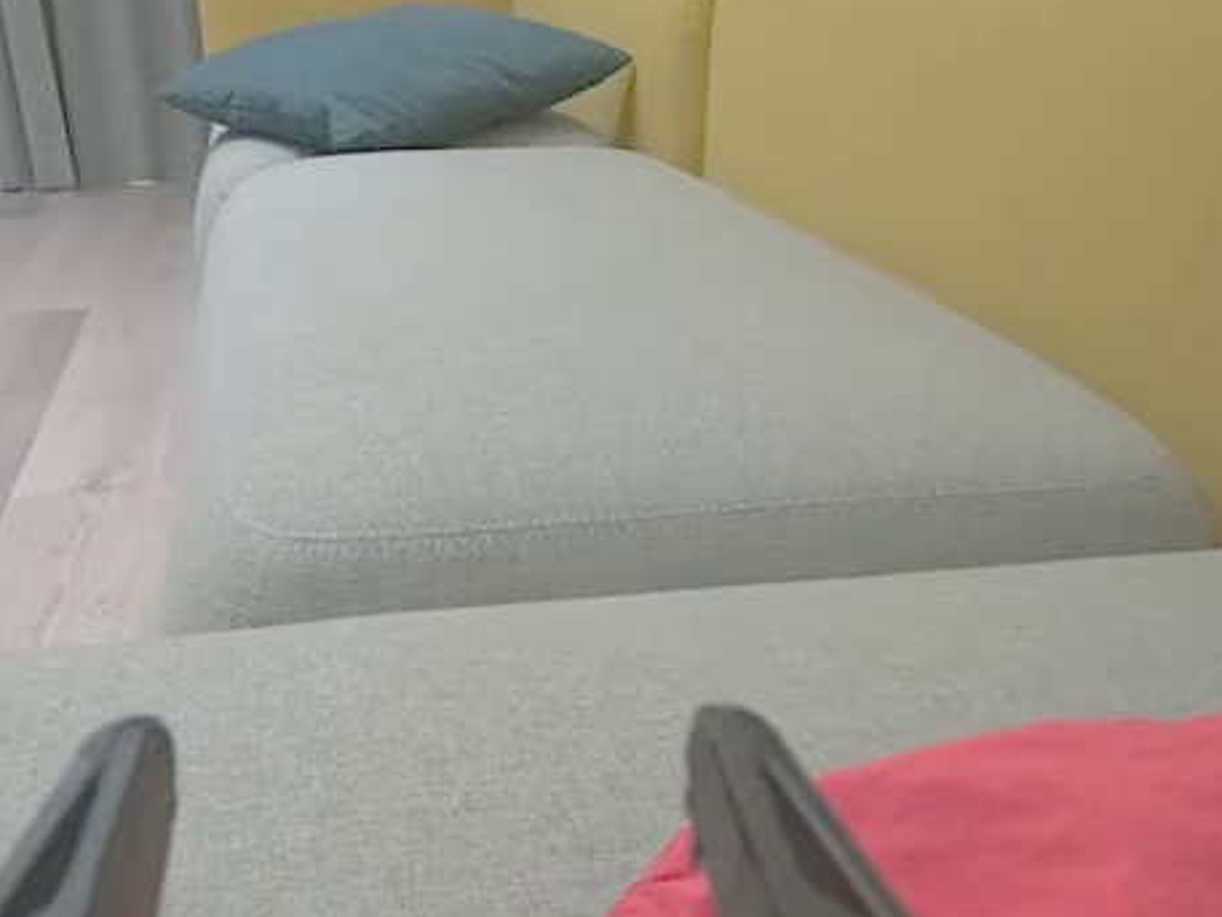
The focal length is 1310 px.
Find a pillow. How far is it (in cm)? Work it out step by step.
Location: (389, 68)
Edge pixels: (161, 92), (628, 63)
Span in pixels = √((628 − 161)² + (92 − 63)²) = 468 px
Real span ≈ 65.3 cm
Distance from the camera = focal length × real span / span in pixels = 1310 × 65.3 / 468 = 182.8 cm
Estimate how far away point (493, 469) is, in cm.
67.6
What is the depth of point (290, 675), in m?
0.447
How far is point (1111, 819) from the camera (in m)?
0.249
